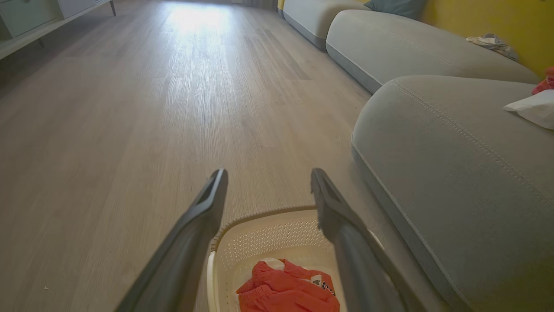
1. Along the viewing direction, how far away is the spot at pixel (342,92)? No need to be exact. Say it as you would aloud.
One thousand two hundred fifty millimetres.
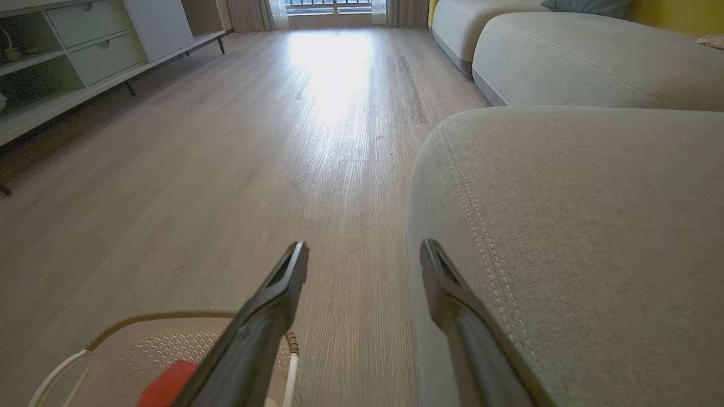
2. Along the viewing direction, how far away is the spot at pixel (91,152)? No need to be exact. Say it as you would aloud.
One thousand one hundred three millimetres.
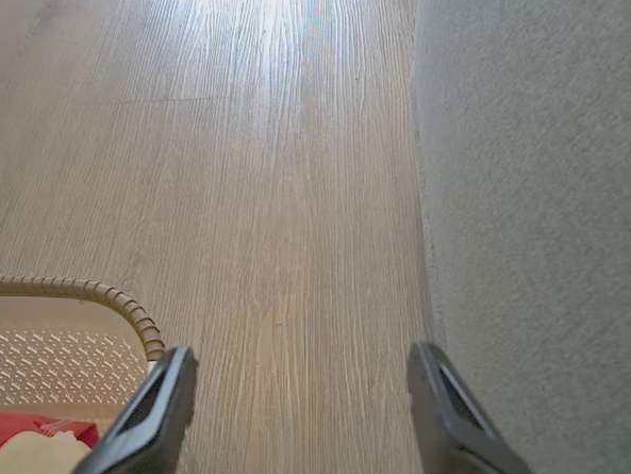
3. Along the viewing direction, how far away is the spot at pixel (375,109)? No need to be exact. Say it as you would aloud.
Six hundred five millimetres.
